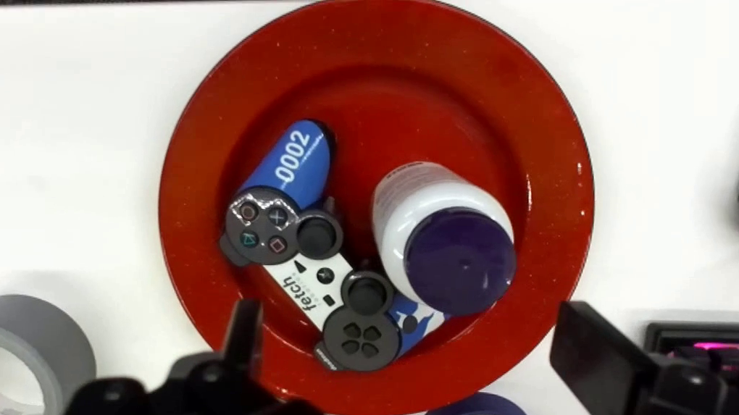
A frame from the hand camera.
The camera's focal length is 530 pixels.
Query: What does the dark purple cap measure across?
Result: About 1.8 inches, judging by the image.
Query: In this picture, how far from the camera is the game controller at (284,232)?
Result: I'd estimate 11.8 inches.
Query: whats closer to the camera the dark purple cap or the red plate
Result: Going with the dark purple cap.
